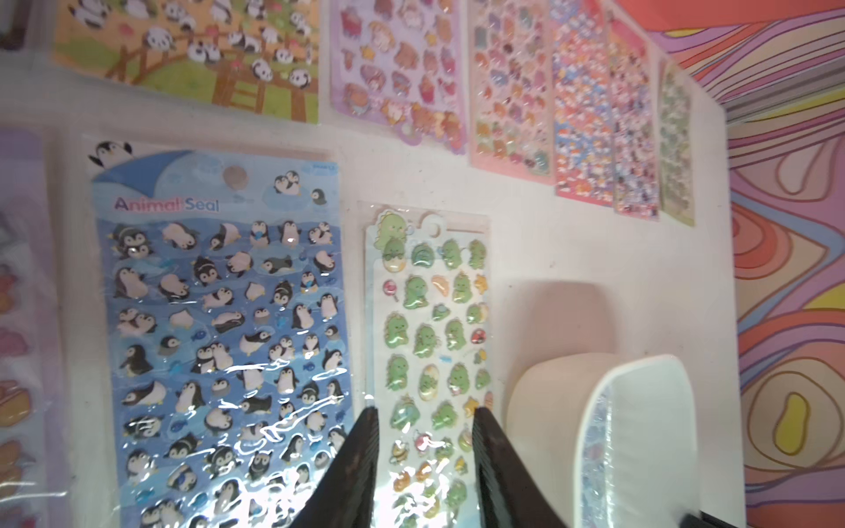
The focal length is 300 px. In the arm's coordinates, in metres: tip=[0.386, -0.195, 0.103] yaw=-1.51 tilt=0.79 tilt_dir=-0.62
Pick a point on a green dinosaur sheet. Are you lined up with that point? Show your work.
Green dinosaur sheet: at (429, 320)
Where the gripper would land if lowered vertically: (343, 373)
Offset right in the picture ≈ 0.056 m
Offset up in the picture ≈ 0.025 m
Picture right, in the arm's axes = (cos(yaw), sin(yaw)) = (cos(-1.51), sin(-1.51)) = (0.061, -0.998)
Picture up, in the arm's axes = (-sin(yaw), cos(yaw)) = (0.998, 0.061)
Move = offset right · picture right + offset up · picture up = 0.056 · (0.061, -0.998) + 0.025 · (0.998, 0.061) = (0.028, -0.054) m
New position = tip + move = (0.386, -0.195) + (0.028, -0.054) = (0.414, -0.249) m
Length of the move = √(0.028² + (-0.054)²) = 0.061 m
Lined up (within 0.02 m)? 0.061 ≥ 0.02, so no
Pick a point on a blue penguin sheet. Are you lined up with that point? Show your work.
Blue penguin sheet: at (219, 320)
Where the gripper would land if lowered vertically: (343, 373)
Offset right in the picture ≈ -0.058 m
Offset up in the picture ≈ 0.030 m
Picture right, in the arm's axes = (cos(yaw), sin(yaw)) = (cos(-1.51), sin(-1.51)) = (0.061, -0.998)
Picture up, in the arm's axes = (-sin(yaw), cos(yaw)) = (0.998, 0.061)
Move = offset right · picture right + offset up · picture up = -0.058 · (0.061, -0.998) + 0.030 · (0.998, 0.061) = (0.026, 0.060) m
New position = tip + move = (0.386, -0.195) + (0.026, 0.060) = (0.412, -0.135) m
Length of the move = √(0.026² + 0.060²) = 0.065 m
Lined up (within 0.02 m)? 0.065 ≥ 0.02, so no
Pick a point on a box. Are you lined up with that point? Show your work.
Box: at (641, 412)
Where the gripper would land if lowered vertically: (343, 373)
Offset right in the picture ≈ 0.248 m
Offset up in the picture ≈ -0.053 m
Picture right, in the arm's axes = (cos(yaw), sin(yaw)) = (cos(-1.51), sin(-1.51)) = (0.061, -0.998)
Picture up, in the arm's axes = (-sin(yaw), cos(yaw)) = (0.998, 0.061)
Move = offset right · picture right + offset up · picture up = 0.248 · (0.061, -0.998) + (-0.053) · (0.998, 0.061) = (-0.038, -0.251) m
New position = tip + move = (0.386, -0.195) + (-0.038, -0.251) = (0.348, -0.446) m
Length of the move = √((-0.038)² + (-0.251)²) = 0.254 m
Lined up (within 0.02 m)? 0.254 ≥ 0.02, so no
